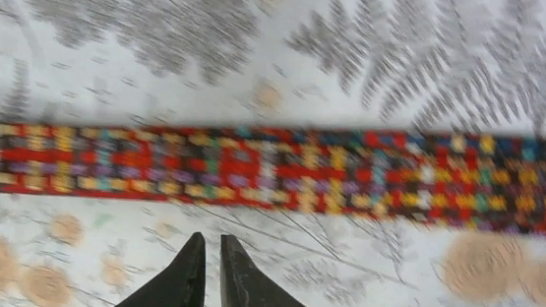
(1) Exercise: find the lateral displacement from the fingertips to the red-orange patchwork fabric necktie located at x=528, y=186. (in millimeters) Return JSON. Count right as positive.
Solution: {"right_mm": 162}
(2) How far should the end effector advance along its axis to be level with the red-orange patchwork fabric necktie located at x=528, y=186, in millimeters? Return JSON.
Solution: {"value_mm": 59}
